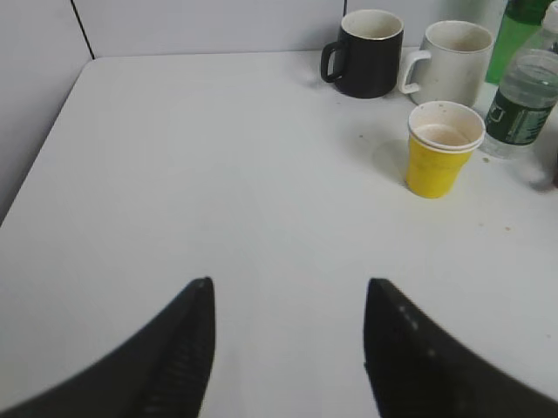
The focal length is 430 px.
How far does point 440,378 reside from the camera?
7.5 cm

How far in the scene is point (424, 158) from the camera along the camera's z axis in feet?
1.409

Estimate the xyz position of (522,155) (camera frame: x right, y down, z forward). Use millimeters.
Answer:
(284, -46, 504)

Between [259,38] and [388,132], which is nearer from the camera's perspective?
[388,132]

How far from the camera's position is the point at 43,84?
561mm

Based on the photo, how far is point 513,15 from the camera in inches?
20.99

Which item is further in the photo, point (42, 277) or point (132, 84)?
point (132, 84)

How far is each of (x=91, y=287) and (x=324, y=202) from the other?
0.793ft

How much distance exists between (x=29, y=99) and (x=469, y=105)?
0.561 m

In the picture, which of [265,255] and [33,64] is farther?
[33,64]

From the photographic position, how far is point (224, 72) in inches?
24.82

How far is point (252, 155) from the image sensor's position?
0.510 meters

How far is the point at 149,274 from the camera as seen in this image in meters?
0.399

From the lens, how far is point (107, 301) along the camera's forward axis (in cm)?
38.0

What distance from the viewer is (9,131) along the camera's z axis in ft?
1.687

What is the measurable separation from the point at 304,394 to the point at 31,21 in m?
0.524

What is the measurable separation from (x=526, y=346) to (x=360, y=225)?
6.79 inches

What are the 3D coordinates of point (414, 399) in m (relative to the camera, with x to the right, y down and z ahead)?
(0.026, 0.040, 0.084)

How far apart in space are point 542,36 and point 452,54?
102mm

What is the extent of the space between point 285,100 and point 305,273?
0.901ft

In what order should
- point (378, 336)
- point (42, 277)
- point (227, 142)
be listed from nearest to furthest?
point (378, 336), point (42, 277), point (227, 142)

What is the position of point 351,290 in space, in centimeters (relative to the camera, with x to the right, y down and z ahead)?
(6.6, 8.7, 38.7)

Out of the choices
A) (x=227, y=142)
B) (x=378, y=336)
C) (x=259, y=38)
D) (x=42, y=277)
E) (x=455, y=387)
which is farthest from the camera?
(x=259, y=38)
